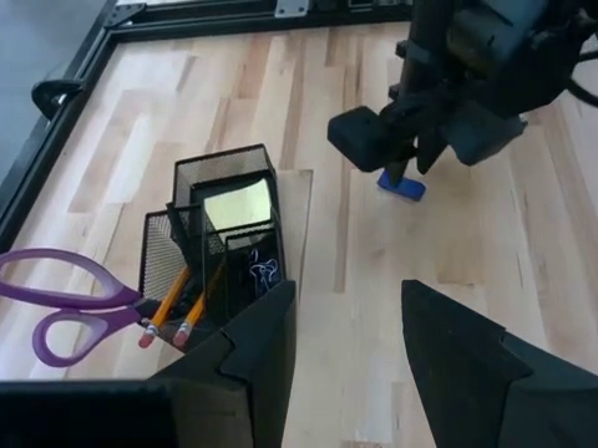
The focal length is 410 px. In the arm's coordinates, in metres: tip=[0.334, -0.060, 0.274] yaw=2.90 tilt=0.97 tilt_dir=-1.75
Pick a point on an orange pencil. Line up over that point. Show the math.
Orange pencil: pixel (152, 330)
Spot straight below the gripper: (354, 441)
Error right in the image ≈ -0.144 m
Error up in the image ≈ 0.061 m
Image right, in the arm's axes = (cos(yaw), sin(yaw)) = (cos(2.90), sin(2.90)) = (-0.971, 0.239)
Image up, in the arm's axes = (-sin(yaw), cos(yaw)) = (-0.239, -0.971)
Move = error right × image right + error up × image up = -0.144 × (-0.971, 0.239) + 0.061 × (-0.239, -0.971) = (0.125, -0.094) m
Goal = tip + move = (0.334, -0.060) + (0.125, -0.094) = (0.459, -0.154) m
Length of the move = √(0.125² + (-0.094)²) = 0.156 m
Lined up before moving (within 0.02 m)? 0.156 ≥ 0.02, so no
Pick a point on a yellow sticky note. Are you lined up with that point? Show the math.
Yellow sticky note: pixel (238, 207)
Spot straight below the gripper: (354, 441)
Error right in the image ≈ -0.120 m
Error up in the image ≈ 0.241 m
Image right, in the arm's axes = (cos(yaw), sin(yaw)) = (cos(2.90), sin(2.90)) = (-0.971, 0.239)
Image up, in the arm's axes = (-sin(yaw), cos(yaw)) = (-0.239, -0.971)
Move = error right × image right + error up × image up = -0.120 × (-0.971, 0.239) + 0.241 × (-0.239, -0.971) = (0.059, -0.263) m
Goal = tip + move = (0.334, -0.060) + (0.059, -0.263) = (0.393, -0.323) m
Length of the move = √(0.059² + (-0.263)²) = 0.270 m
Lined up (within 0.02 m)? 0.270 ≥ 0.02, so no
